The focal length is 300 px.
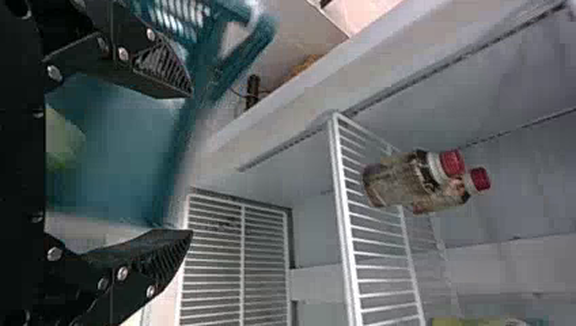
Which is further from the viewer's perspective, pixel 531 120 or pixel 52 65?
pixel 531 120

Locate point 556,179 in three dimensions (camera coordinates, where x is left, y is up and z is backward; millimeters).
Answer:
(-455, -32, -505)

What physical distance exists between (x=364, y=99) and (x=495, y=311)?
44.3 cm

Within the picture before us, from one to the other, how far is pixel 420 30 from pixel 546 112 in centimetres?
34.0

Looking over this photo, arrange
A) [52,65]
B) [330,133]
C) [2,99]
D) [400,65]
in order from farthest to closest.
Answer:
[330,133] > [400,65] > [52,65] > [2,99]

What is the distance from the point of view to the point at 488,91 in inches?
17.09

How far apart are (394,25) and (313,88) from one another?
130mm

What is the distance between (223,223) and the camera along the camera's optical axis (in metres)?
0.777

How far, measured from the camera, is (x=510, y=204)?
1.783 ft

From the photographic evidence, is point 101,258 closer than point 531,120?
Yes

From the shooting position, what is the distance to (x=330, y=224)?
0.831 metres

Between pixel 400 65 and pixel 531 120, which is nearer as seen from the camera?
pixel 400 65

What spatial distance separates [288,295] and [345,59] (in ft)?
2.290

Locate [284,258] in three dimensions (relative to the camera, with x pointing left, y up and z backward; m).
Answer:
(0.024, -0.291, -0.881)

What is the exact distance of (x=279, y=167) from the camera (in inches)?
25.65

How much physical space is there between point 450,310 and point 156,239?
1.939 ft

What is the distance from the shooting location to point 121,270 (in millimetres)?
116

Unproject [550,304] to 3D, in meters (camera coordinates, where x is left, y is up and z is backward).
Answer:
(-0.415, -0.230, -0.471)

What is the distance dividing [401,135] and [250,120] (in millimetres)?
275

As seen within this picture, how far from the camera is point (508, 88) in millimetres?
430

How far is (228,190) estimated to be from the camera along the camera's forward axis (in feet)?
2.547

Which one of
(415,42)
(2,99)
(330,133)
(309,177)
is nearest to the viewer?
(2,99)

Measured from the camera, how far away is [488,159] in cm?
58.1
